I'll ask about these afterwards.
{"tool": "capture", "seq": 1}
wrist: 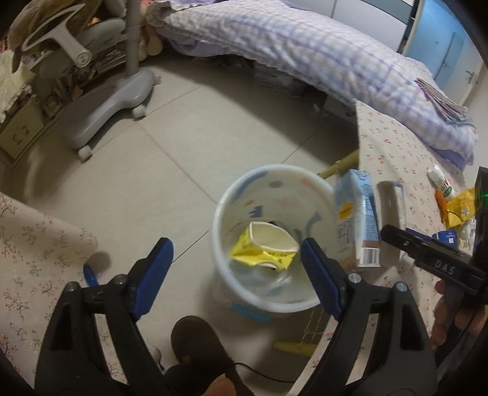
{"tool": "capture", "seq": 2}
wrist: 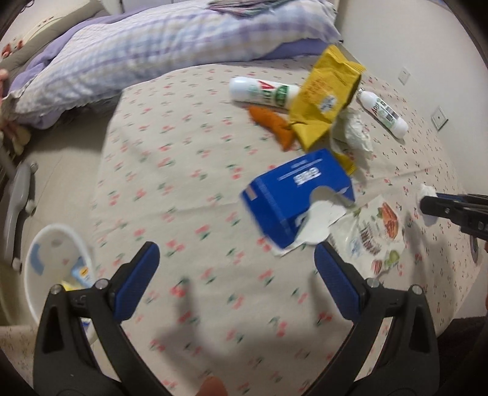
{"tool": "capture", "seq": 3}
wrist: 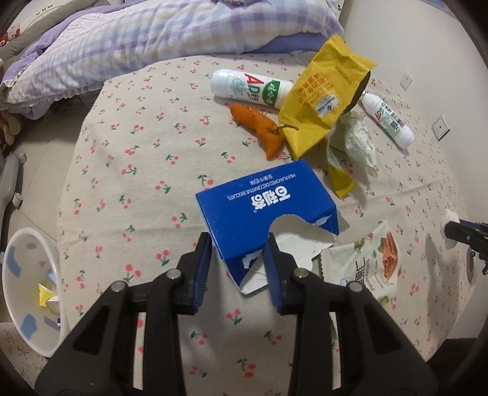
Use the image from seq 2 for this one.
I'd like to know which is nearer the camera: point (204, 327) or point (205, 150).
point (204, 327)
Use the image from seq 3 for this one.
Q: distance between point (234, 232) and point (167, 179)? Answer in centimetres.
8.3
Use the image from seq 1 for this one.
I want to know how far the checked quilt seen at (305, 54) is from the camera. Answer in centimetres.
45.0
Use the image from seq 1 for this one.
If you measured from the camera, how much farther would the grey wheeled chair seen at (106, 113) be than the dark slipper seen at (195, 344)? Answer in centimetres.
32.3
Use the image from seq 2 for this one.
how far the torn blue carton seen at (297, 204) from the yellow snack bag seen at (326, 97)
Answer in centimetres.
12.3
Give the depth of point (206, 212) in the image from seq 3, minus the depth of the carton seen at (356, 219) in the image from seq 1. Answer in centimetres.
-5.1
